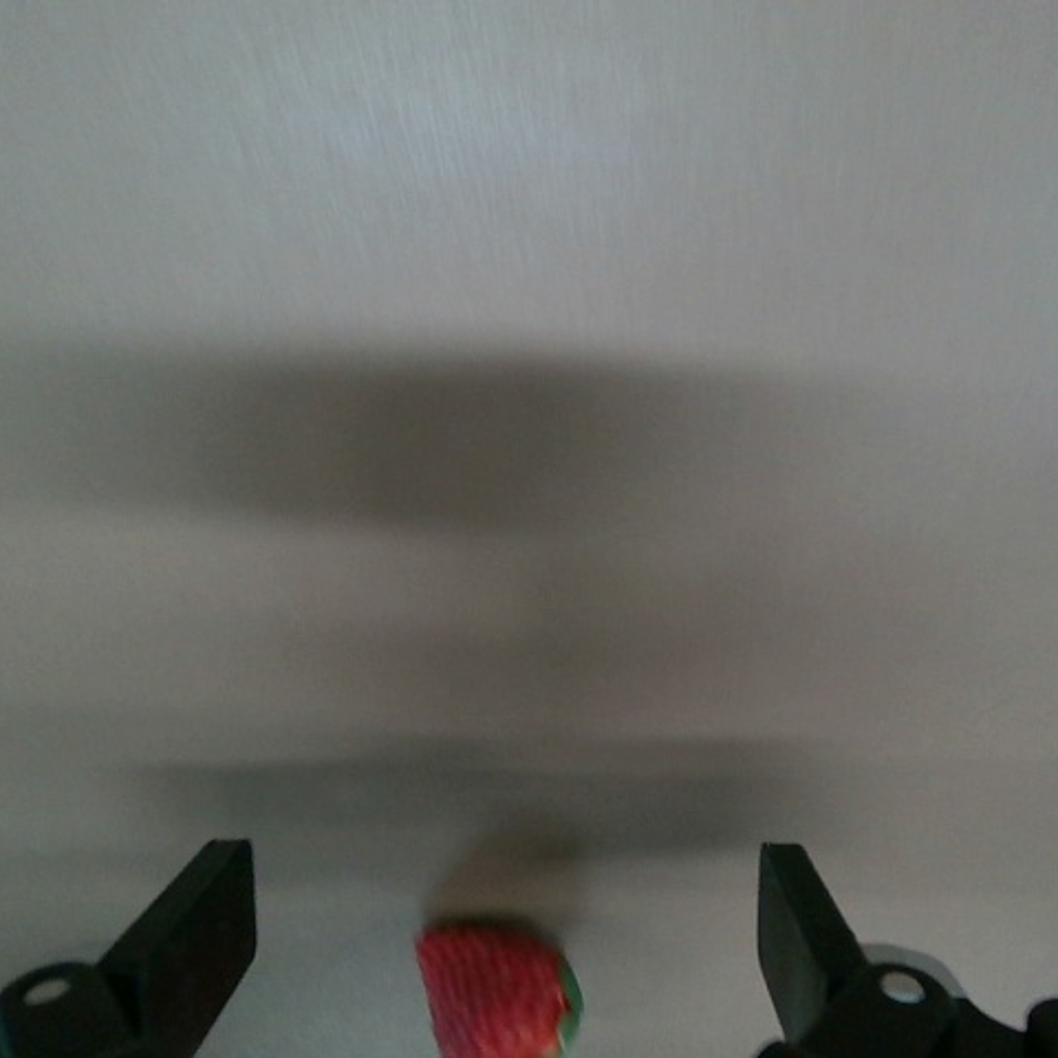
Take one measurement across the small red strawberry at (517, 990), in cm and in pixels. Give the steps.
Physical span ~ 3.3 cm
Edge pixels: (428, 990), (578, 990)
Apparent span = 578 - 428 = 150 px
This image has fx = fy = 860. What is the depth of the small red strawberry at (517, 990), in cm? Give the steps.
Distance = focal length * physical span / apparent span = 860 * 3.3 / 150 = 18.9 cm
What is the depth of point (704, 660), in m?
0.179
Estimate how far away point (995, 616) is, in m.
0.184
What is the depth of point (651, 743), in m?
0.184
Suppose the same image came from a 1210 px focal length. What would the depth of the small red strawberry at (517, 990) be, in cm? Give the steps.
Distance = focal length * physical span / apparent span = 1210 * 3.3 / 150 = 26.6 cm
